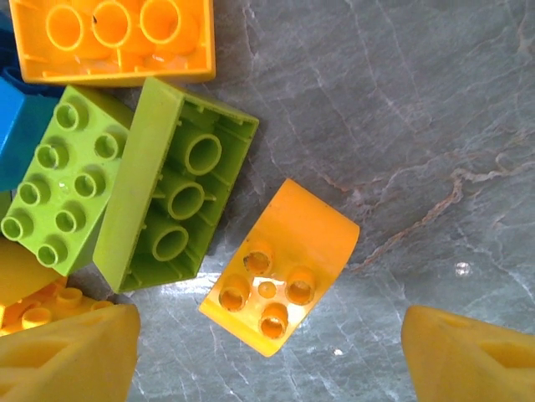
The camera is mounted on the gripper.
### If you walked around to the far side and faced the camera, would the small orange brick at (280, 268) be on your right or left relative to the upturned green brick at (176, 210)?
left

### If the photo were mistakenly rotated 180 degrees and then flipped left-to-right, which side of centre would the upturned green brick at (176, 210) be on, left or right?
left

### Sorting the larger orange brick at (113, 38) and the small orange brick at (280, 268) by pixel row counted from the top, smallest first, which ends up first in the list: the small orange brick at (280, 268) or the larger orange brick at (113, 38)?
the larger orange brick

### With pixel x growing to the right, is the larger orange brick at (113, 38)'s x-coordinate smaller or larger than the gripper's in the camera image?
smaller

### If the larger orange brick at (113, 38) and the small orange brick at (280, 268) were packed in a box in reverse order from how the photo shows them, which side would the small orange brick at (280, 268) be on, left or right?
left

